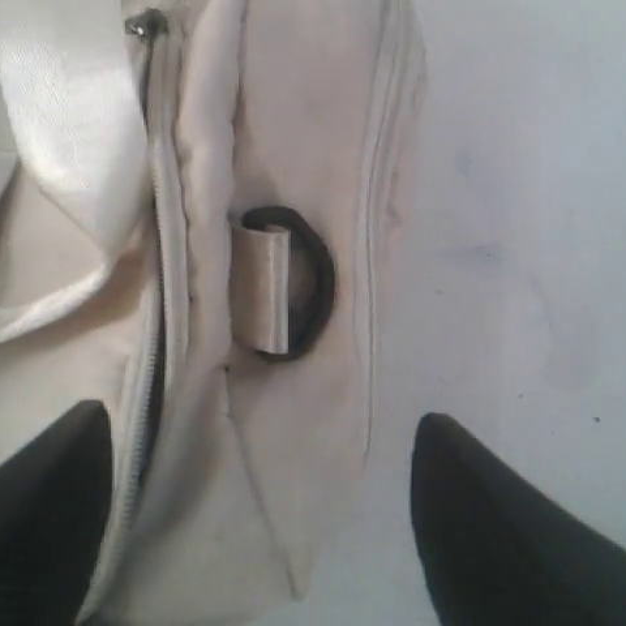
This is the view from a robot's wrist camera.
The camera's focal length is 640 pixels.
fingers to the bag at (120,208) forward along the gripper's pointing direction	10 cm
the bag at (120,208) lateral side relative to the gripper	left
